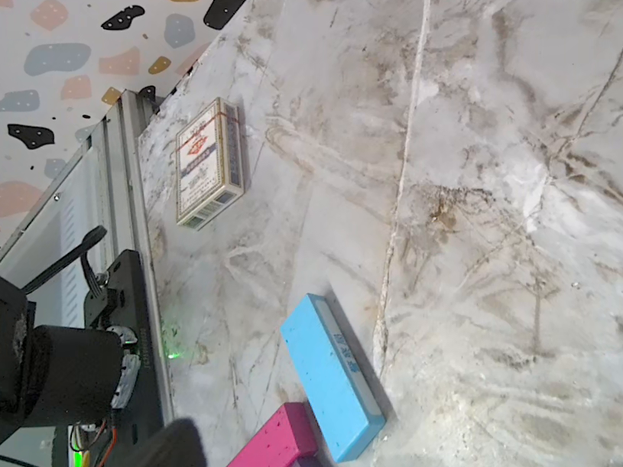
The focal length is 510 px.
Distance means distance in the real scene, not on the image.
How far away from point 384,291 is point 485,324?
7.0cm

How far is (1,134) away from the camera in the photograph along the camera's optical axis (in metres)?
0.661

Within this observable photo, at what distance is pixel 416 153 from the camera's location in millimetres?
313

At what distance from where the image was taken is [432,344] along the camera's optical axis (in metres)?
0.275

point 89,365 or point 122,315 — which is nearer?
point 89,365

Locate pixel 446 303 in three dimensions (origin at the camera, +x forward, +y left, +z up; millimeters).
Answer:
(275, -73, -35)

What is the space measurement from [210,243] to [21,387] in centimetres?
13.8

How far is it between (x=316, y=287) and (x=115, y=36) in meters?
0.402

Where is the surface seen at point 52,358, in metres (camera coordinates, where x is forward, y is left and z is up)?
(0.426, 0.164, -0.073)

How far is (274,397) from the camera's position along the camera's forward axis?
0.354 m

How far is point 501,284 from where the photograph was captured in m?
0.252

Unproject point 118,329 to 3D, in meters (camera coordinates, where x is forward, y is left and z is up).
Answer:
(0.474, 0.140, -0.064)

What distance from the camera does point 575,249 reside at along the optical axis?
0.740 feet

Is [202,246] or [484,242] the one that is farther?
[202,246]

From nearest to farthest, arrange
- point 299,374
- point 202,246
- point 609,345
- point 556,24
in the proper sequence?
point 609,345
point 556,24
point 299,374
point 202,246

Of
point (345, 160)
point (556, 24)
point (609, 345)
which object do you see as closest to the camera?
point (609, 345)

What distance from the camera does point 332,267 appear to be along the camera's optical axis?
34.4 cm

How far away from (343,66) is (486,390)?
0.790 feet

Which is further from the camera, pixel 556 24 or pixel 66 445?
pixel 66 445

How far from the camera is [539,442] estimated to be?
223mm

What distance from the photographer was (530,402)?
0.753 feet

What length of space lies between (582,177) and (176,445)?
207 millimetres

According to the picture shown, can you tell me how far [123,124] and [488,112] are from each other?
46.0 centimetres
